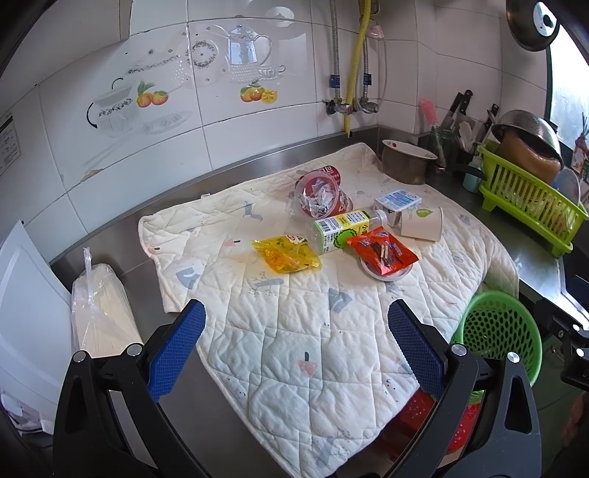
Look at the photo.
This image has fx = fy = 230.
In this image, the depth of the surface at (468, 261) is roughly 14.2 in.
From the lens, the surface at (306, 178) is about 16.7 in away.
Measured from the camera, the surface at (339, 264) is 15.5 in away.
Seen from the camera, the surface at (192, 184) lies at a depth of 17.4 in.
